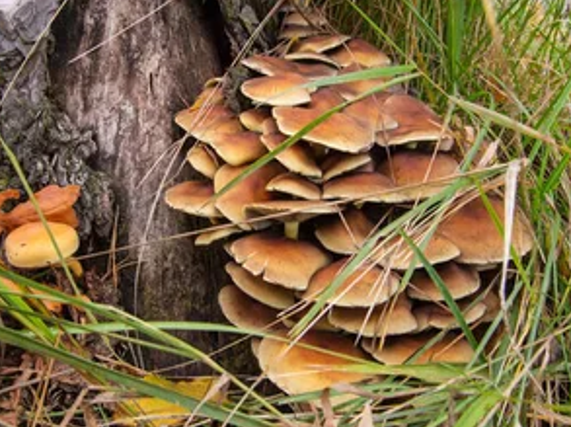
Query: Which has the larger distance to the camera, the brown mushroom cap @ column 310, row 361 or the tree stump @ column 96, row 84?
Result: the tree stump
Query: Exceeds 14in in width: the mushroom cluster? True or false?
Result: false
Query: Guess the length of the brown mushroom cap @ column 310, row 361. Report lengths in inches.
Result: 2.2in
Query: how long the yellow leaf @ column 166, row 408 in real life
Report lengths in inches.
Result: 2.1in
